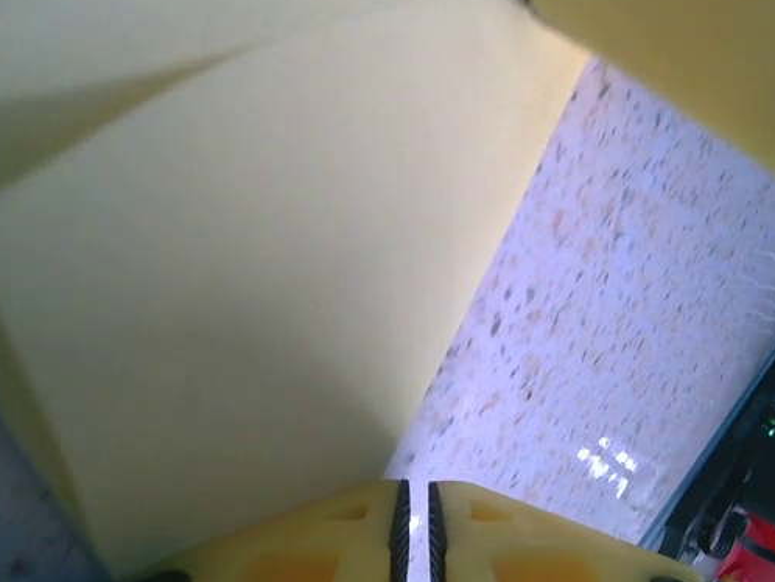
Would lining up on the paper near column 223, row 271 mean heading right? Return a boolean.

false

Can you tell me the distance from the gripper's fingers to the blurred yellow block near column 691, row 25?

7.4 cm

